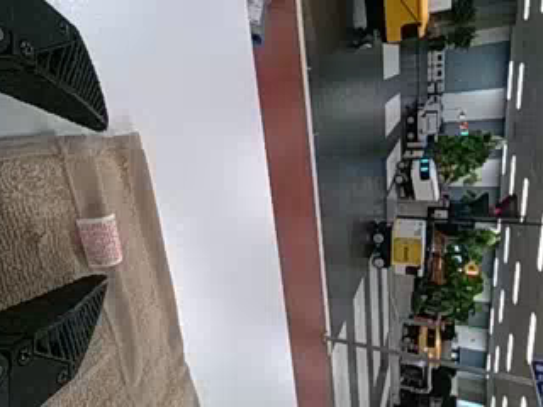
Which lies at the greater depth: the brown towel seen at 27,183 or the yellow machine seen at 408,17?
The yellow machine
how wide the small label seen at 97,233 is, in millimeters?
18 millimeters
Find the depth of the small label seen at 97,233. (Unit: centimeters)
19.0 centimeters
